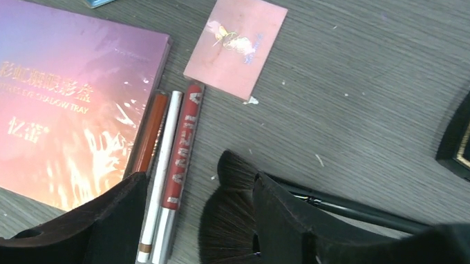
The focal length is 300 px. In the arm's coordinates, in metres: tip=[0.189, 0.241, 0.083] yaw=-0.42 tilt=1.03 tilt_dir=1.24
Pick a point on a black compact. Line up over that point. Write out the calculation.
Black compact: pixel (468, 152)
Where the gripper would land: (213, 183)
Offset right in the image ≈ 0.161 m
Offset up in the image ≈ 0.017 m
Image right, in the arm's axes = (cos(yaw), sin(yaw)) = (cos(-0.42), sin(-0.42)) = (0.913, -0.408)
Image up, in the arm's axes = (-sin(yaw), cos(yaw)) = (0.408, 0.913)
Move = offset right × image right + offset up × image up = 0.161 × (0.913, -0.408) + 0.017 × (0.408, 0.913) = (0.154, -0.050) m
Target = tip + move = (0.189, 0.241) + (0.154, -0.050) = (0.343, 0.191) m
Distance to move = √(0.154² + (-0.050)²) = 0.162 m
Lined up already (within 0.02 m)? 0.162 ≥ 0.02, so no
